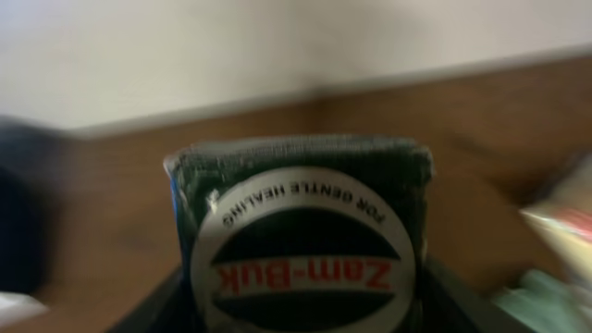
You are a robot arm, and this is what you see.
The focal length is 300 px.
Distance from the spot at pixel [260, 50] to the spot at pixel [339, 184] in mm? -> 195 millimeters
Camera distance of the spot at pixel [51, 136] in mm? -> 280 millimeters
Determine the distance from the spot at pixel [528, 65] to the spot at pixel [51, 136]. Use mm. -> 478 millimeters
Which is the far one, the spot at pixel [260, 50] or the spot at pixel [534, 34]? -> The spot at pixel [534, 34]
